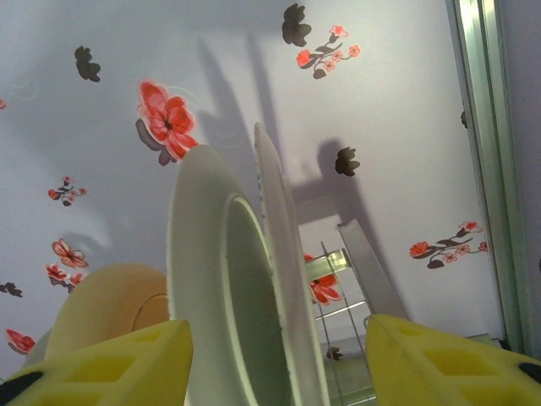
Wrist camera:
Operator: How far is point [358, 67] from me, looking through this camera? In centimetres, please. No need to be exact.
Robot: 38 cm
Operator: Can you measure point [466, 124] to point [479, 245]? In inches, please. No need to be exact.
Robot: 8 in
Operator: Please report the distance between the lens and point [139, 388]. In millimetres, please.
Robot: 61 mm
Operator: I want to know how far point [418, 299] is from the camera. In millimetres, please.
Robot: 555 mm
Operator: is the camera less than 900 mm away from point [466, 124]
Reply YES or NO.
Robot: YES
